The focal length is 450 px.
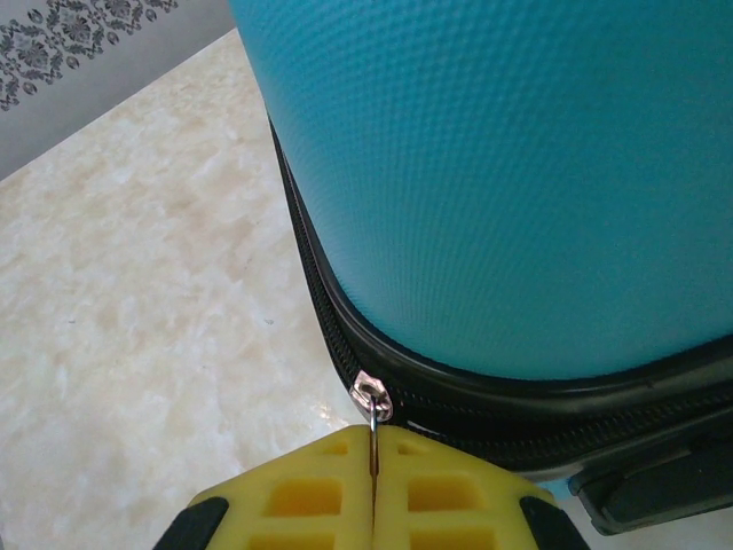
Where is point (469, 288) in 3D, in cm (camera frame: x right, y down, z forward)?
(1.8, 0.1, 8.2)

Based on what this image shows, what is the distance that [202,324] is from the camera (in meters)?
0.284

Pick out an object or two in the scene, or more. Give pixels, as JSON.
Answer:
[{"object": "black zipper band", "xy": [344, 332]}]

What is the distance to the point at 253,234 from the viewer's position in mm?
325

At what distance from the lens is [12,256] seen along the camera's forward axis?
1.312 ft

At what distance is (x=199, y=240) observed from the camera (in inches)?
13.32

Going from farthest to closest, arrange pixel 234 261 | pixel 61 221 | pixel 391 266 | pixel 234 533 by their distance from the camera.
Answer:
pixel 61 221, pixel 234 261, pixel 391 266, pixel 234 533

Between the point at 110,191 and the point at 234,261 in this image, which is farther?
the point at 110,191

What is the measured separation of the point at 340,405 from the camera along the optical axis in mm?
226

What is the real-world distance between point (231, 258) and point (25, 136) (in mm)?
445

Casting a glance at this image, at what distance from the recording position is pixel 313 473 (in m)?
0.071

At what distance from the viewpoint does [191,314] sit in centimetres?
29.3

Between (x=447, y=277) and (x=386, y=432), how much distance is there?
0.104 feet

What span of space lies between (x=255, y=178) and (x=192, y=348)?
15.6cm

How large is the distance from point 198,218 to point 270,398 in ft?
0.592

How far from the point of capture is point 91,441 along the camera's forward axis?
0.254 meters

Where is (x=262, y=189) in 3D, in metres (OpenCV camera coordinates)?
(-0.082, -0.071, 0.355)

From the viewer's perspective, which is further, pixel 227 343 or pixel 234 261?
pixel 234 261
